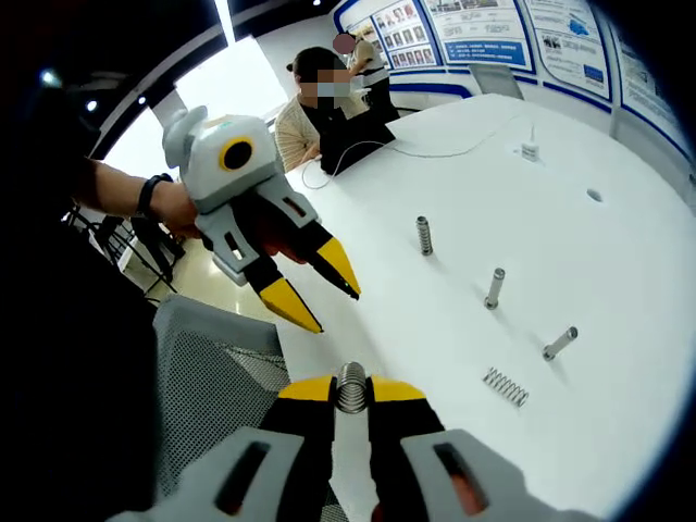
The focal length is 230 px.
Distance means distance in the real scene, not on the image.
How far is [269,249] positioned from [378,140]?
1.680 ft

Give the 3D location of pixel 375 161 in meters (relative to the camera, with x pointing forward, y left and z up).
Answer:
(0.521, -0.057, 0.266)

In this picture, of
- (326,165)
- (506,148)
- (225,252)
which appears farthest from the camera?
(326,165)

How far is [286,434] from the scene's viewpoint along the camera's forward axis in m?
0.054

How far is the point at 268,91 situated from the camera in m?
2.860

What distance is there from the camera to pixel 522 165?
13.22 inches

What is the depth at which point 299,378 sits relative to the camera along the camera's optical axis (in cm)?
24.6

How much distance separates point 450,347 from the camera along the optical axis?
0.211m

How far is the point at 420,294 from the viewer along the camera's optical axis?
0.865 feet

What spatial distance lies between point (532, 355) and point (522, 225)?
0.189 metres

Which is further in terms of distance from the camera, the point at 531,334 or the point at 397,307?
the point at 397,307

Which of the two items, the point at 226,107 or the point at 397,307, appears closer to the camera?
the point at 397,307

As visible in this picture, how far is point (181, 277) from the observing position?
235.4 cm

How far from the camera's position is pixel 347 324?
10.74 inches

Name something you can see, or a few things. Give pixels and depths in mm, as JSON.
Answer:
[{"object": "loose spring", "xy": [506, 385], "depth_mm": 163}]

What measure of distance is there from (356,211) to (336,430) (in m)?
0.349

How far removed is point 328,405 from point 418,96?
3.609m

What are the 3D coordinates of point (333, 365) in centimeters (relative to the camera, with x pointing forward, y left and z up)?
(24.5, 2.2, -11.0)
